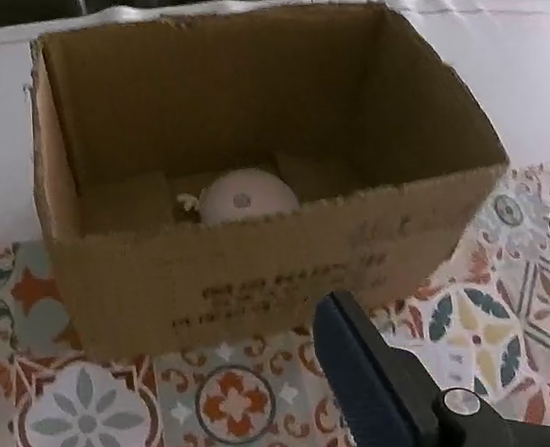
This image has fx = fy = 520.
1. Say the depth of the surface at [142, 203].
That's 37.6 centimetres.
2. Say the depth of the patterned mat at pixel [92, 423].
That's 29.3 centimetres.
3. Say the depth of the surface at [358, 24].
That's 33.2 centimetres.
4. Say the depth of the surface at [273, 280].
That's 26.9 centimetres.
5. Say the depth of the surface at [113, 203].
That's 37.3 centimetres.
